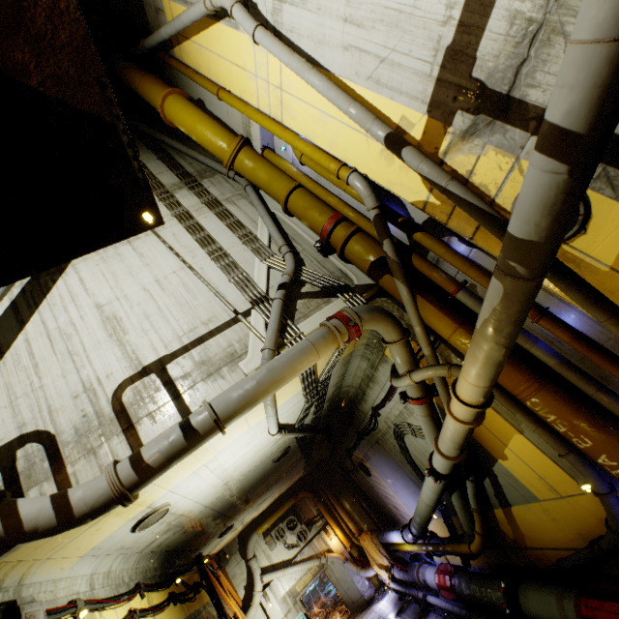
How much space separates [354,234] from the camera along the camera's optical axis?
7.03 metres

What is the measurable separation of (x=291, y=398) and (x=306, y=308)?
2742 millimetres

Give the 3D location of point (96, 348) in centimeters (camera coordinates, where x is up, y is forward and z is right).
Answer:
(-76, 601, -414)

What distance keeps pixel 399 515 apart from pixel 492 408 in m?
11.0

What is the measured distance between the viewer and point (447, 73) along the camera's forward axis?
13.1 feet

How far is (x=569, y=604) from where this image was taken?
576 cm

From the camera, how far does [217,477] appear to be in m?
8.37

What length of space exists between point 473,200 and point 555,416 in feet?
12.2

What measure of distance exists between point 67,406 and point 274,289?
4364 millimetres

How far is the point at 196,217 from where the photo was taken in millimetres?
8562

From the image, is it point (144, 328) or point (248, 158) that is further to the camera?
point (248, 158)

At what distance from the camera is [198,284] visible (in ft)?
23.3

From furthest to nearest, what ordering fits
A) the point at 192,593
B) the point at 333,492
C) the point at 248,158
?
the point at 333,492 → the point at 192,593 → the point at 248,158

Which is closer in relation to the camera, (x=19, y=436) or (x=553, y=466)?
(x=19, y=436)

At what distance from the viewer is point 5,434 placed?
16.5 ft

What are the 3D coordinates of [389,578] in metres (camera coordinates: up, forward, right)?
(-13.59, 15.62, 4.03)

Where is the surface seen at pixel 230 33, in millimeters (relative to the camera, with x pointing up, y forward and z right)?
(6190, 6938, -1767)

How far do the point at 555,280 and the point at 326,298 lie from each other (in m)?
4.18

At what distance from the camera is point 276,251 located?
7.88m

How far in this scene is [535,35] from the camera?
3207 mm

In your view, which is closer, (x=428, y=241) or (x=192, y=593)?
(x=428, y=241)

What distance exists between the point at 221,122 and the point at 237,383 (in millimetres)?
8043

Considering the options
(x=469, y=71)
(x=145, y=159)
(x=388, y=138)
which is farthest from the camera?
(x=145, y=159)
